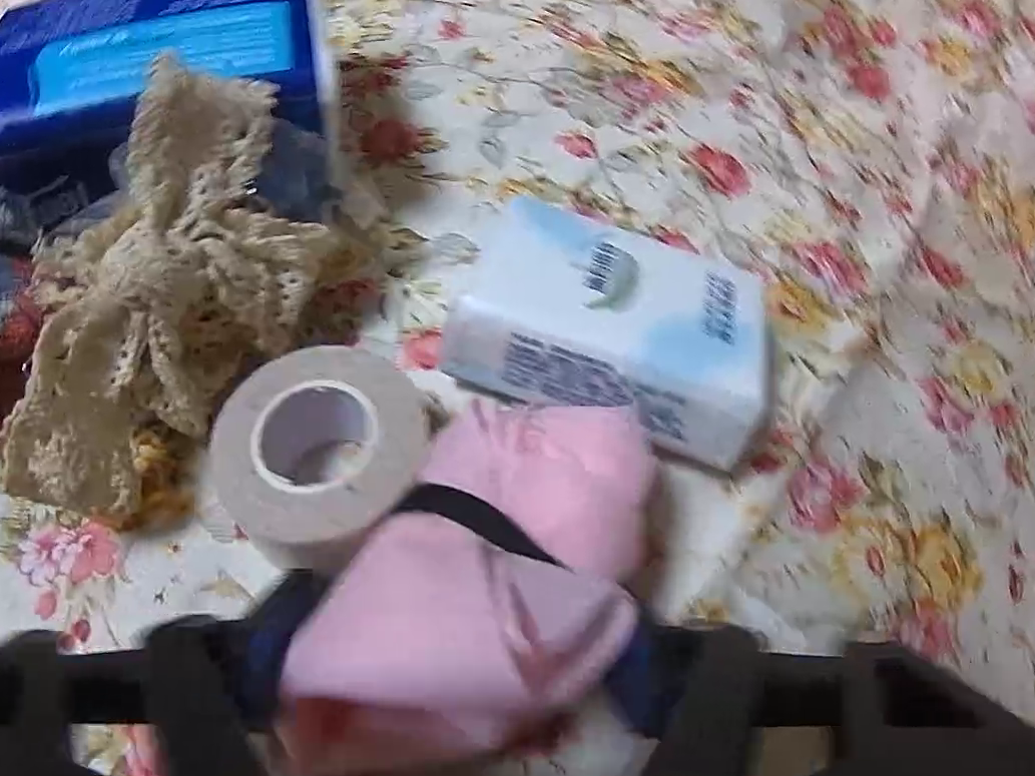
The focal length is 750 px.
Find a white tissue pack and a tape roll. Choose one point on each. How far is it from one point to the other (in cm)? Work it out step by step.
White tissue pack: at (602, 331), depth: about 15.9 cm
Tape roll: at (311, 449), depth: about 16.1 cm
Difference across the image: about 6.8 cm
Depth difference = 16.1 - 15.9 = 0.2 cm
Distance = sqrt(difference across the image^2 + depth difference^2) = sqrt(6.8^2 + 0.2^2) = 6.8 cm
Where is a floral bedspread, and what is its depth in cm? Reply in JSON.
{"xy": [740, 50], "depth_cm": 29.5}
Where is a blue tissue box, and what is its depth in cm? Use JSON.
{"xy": [91, 71], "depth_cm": 16.7}
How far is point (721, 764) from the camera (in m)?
0.06
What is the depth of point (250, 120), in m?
0.16
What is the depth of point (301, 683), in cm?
9.9
